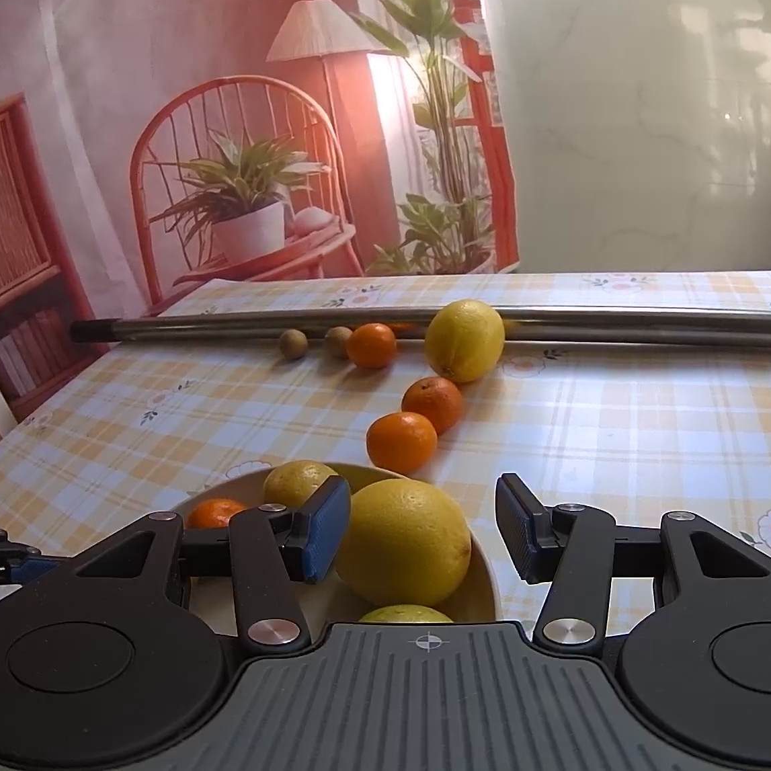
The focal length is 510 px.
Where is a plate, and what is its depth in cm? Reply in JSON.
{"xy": [328, 602], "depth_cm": 21.2}
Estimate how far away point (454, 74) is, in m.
1.02
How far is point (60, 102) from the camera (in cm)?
53.8
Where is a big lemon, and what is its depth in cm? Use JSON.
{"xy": [290, 484], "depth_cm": 22.6}
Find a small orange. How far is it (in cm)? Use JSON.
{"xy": [402, 441], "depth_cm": 27.6}
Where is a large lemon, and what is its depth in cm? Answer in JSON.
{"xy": [466, 332], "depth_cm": 33.0}
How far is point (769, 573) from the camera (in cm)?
6.2
